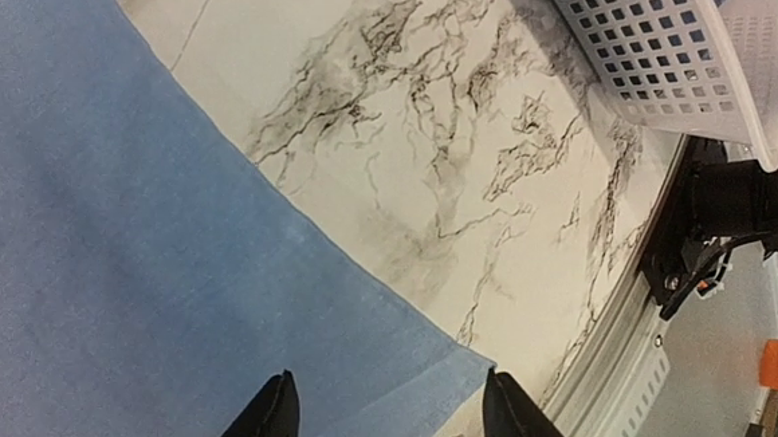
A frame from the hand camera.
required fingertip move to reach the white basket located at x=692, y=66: right 151 millimeters, up 52 millimeters and forward 128 millimeters
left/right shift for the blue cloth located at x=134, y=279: left 89 millimeters
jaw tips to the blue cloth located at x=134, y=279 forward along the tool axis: 45 millimeters
